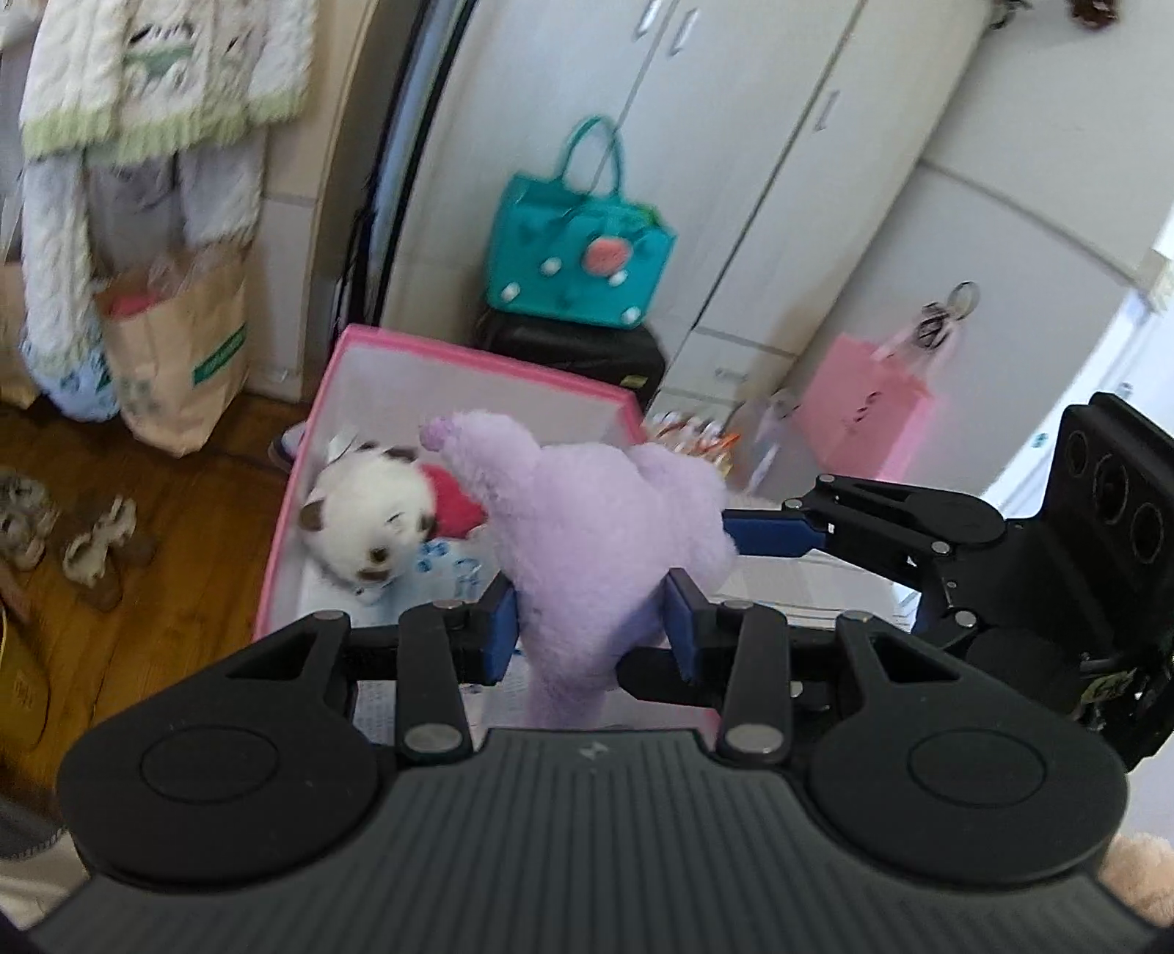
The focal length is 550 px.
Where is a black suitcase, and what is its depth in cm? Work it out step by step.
Position in the image: (613, 356)
Edge pixels: (487, 309), (663, 376)
Size in pixels = sqrt((663 - 487)**2 + (376 - 309)**2) = 188 px
True size ~ 35.2 cm
Depth = focal length * true size / size in pixels = 550 * 35.2 / 188 = 103.0 cm
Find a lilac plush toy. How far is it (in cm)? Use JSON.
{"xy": [588, 525], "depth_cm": 14.0}
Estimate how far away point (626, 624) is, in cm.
13.6
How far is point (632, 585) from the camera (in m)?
0.138
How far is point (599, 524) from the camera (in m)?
0.141
